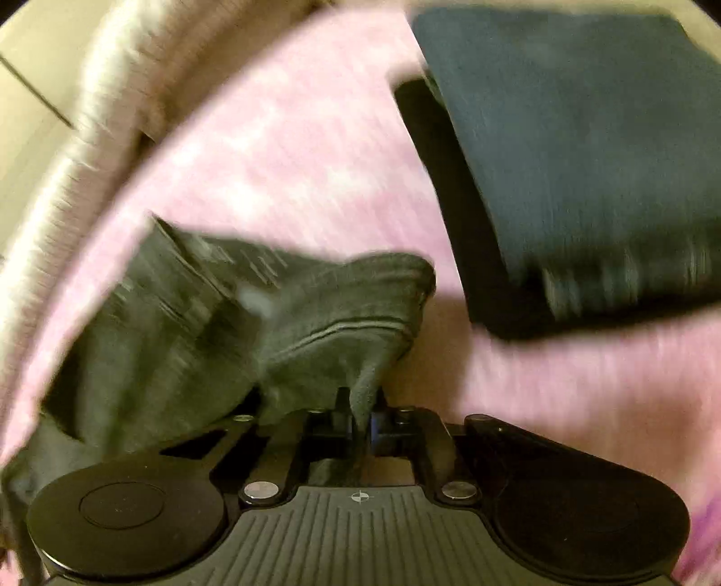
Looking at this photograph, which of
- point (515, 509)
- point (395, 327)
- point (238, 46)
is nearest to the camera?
point (515, 509)

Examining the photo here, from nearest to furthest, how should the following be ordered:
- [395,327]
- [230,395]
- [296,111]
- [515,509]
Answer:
[515,509]
[395,327]
[230,395]
[296,111]

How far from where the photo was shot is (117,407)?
0.235 meters

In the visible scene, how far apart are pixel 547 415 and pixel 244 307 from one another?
17.8 cm

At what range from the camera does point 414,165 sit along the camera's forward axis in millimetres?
220

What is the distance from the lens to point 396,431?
0.295ft

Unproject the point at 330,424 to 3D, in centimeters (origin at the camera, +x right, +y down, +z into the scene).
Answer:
(-0.9, 3.2, 9.2)

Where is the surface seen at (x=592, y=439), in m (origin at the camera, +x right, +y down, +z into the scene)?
(0.118, 0.065, 0.135)

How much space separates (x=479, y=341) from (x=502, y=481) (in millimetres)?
122

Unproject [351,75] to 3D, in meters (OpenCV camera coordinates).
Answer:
(-0.013, -0.250, 0.292)

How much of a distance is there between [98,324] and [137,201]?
20.6cm

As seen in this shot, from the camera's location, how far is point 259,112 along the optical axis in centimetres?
33.5

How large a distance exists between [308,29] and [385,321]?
522 millimetres

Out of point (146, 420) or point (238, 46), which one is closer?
point (146, 420)

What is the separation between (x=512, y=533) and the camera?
0.146 ft

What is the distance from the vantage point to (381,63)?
11.11 inches

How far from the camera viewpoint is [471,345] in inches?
6.86

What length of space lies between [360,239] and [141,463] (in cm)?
18.7

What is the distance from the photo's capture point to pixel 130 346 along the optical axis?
24.4cm

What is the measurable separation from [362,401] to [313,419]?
0.028m

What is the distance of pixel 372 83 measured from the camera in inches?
10.81

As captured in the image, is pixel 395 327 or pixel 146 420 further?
pixel 146 420

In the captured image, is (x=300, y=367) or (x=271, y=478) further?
(x=300, y=367)
